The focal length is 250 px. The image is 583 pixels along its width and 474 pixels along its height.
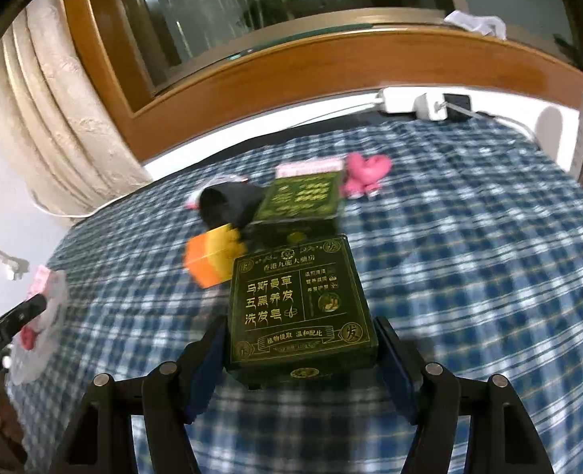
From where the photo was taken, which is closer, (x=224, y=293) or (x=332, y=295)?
(x=332, y=295)

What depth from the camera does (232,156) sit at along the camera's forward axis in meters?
0.42

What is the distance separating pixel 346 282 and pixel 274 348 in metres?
0.04

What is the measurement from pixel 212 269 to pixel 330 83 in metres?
0.35

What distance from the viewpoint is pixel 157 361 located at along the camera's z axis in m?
0.15

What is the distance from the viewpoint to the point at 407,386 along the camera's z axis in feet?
0.21

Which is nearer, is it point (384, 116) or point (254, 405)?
point (254, 405)

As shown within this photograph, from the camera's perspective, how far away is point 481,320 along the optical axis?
0.10m

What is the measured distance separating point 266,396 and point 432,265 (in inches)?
5.20

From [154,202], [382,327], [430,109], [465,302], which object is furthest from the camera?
[154,202]

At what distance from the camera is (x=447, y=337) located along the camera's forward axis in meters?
0.11

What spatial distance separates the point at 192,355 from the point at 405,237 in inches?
6.24

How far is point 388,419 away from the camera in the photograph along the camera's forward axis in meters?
0.09

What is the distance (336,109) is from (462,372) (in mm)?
418

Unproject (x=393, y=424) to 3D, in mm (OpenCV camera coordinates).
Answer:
(49, 89, 86)

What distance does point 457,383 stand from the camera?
0.185 ft

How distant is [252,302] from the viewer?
11.0 cm

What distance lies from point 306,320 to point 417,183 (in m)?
0.19

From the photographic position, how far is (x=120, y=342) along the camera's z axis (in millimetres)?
175

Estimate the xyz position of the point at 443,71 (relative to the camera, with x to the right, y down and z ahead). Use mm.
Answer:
(261, -299, 297)

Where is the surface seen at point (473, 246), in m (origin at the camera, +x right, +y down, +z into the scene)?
(0.131, 0.004, 0.143)

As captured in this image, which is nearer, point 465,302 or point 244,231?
point 465,302

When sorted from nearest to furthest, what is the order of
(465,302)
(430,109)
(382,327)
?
(382,327), (465,302), (430,109)
